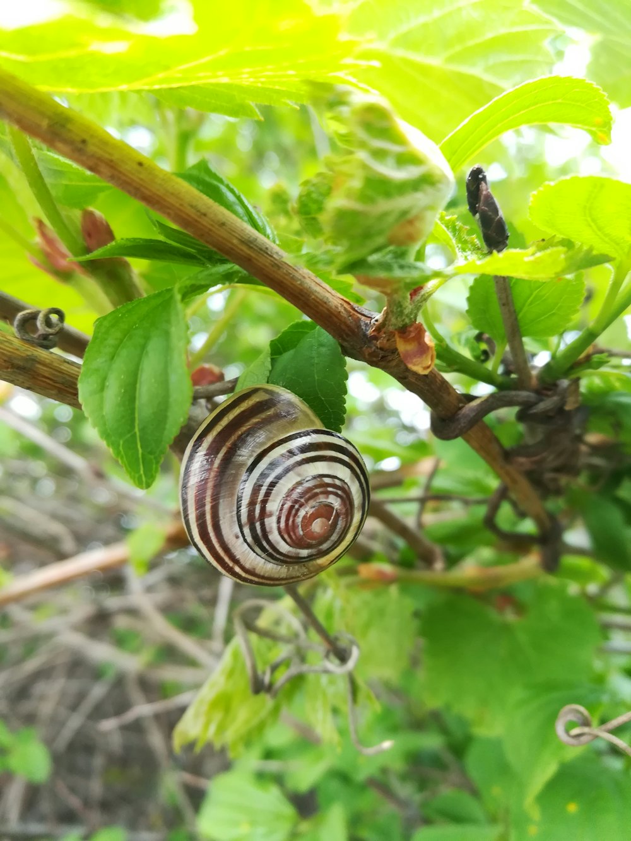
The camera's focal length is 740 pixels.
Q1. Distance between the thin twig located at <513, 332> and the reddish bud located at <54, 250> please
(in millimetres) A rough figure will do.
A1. Roughly 56 mm.

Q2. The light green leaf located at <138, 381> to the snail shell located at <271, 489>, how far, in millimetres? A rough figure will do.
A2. Roughly 18 mm.

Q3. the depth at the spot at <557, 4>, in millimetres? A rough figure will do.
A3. Roughly 88 mm.

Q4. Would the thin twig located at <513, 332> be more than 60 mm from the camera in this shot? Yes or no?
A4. Yes.

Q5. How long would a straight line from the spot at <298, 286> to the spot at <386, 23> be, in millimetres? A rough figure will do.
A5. Roughly 32 mm.

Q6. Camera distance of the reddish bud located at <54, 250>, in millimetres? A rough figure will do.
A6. Roughly 91 mm.

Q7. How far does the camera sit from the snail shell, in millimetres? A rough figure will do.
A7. Roughly 77 mm.

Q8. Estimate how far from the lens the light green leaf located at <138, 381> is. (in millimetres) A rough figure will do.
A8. Roughly 71 mm.

